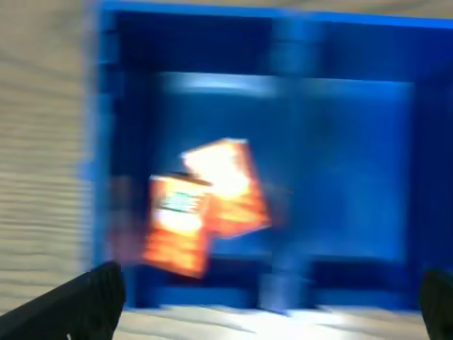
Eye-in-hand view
jaw tip to the orange packet seen at (179, 225) distance (inches):
4
